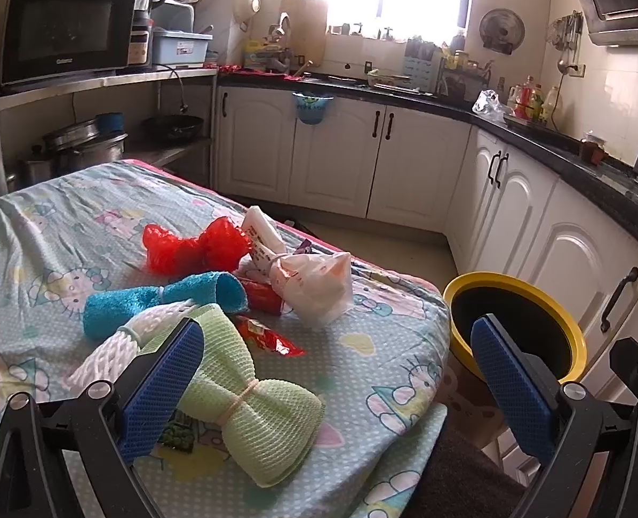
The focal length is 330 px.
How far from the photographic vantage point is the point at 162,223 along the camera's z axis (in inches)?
17.61

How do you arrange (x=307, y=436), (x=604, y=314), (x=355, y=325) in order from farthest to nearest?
(x=604, y=314), (x=355, y=325), (x=307, y=436)

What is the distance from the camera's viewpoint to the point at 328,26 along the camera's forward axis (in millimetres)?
1665

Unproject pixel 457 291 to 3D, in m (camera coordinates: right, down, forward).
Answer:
(0.225, 0.055, 0.501)

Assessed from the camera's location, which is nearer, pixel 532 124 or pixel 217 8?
pixel 532 124

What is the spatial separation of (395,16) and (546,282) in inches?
71.92

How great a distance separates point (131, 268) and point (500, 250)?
38.71 inches

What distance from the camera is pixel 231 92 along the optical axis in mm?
1431

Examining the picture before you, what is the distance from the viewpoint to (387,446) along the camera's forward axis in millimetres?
222

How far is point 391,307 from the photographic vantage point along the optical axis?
376 millimetres

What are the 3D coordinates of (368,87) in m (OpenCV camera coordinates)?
(0.234, -0.817, 1.407)

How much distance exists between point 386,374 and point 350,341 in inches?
2.08

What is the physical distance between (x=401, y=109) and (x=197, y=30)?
1.28 metres

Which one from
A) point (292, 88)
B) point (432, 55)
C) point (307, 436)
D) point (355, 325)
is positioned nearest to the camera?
point (307, 436)

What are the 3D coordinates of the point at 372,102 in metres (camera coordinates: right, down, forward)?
(0.239, -0.703, 1.349)

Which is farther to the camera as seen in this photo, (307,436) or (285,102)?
(285,102)

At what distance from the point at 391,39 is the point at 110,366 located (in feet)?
6.89

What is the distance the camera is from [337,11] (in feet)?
5.36

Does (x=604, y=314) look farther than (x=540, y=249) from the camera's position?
No

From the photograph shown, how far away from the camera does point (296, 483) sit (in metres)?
0.19

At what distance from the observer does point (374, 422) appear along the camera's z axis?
0.791ft

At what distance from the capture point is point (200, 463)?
0.19 m

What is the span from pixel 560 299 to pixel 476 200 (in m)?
0.74
